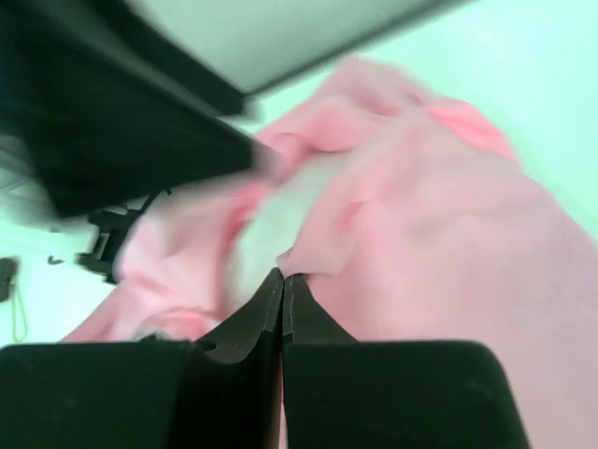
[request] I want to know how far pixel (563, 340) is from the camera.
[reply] 31.8cm
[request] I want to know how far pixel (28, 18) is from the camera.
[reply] 10.5cm
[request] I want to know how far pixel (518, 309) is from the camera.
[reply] 33.8cm
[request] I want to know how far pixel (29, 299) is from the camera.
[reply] 59.1cm
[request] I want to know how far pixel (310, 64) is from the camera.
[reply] 65.5cm
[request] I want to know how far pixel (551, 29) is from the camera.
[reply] 46.3cm
